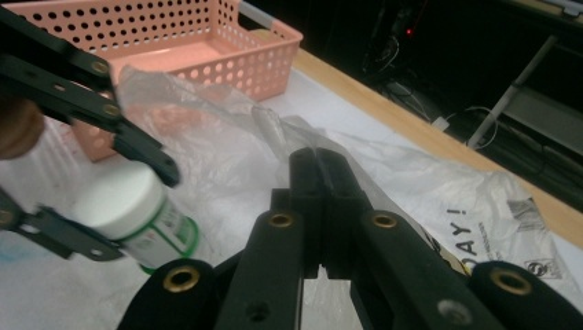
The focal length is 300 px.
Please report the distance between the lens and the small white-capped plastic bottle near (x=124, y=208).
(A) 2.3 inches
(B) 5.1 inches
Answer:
(B) 5.1 inches
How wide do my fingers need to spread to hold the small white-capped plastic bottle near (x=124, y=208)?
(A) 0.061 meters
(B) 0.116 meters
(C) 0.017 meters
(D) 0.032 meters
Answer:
(D) 0.032 meters
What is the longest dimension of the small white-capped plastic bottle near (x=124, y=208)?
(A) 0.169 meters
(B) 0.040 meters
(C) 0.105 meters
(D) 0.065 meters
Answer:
(D) 0.065 meters
